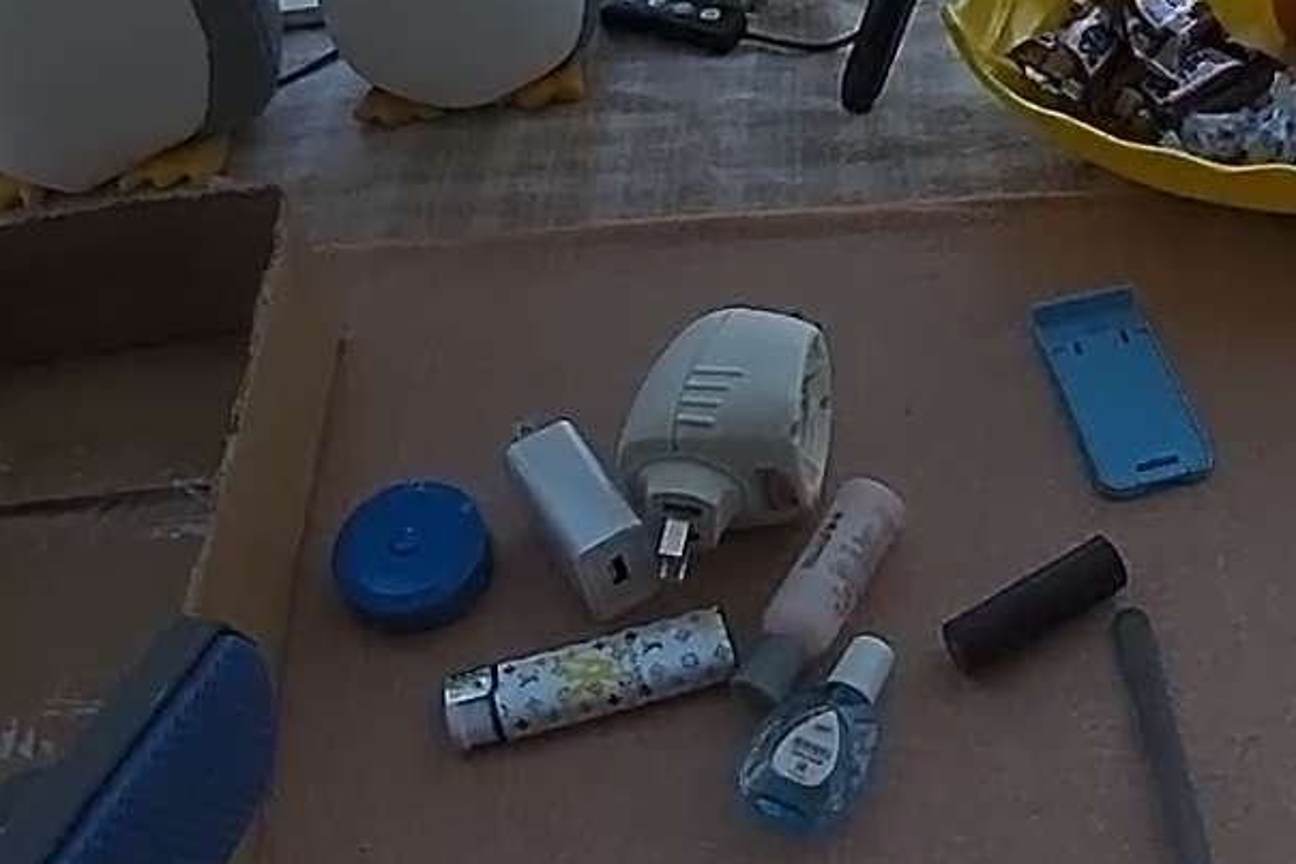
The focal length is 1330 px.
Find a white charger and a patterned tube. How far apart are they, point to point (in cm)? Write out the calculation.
White charger: at (576, 515), depth ~ 35.3 cm
Patterned tube: at (591, 682), depth ~ 34.0 cm
Offset across the image ~ 4.4 cm
Depth offset = 35.3 - 34.0 = 1.3 cm
Straight-line distance = sqrt(offset across the image**2 + depth offset**2) = sqrt(4.4**2 + 1.3**2) = 4.6 cm
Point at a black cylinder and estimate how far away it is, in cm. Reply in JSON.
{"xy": [1031, 607], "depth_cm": 34.4}
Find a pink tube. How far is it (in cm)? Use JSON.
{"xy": [833, 558], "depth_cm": 35.5}
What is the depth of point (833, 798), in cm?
30.6
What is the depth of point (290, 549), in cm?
37.9
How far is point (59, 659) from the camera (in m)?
0.357
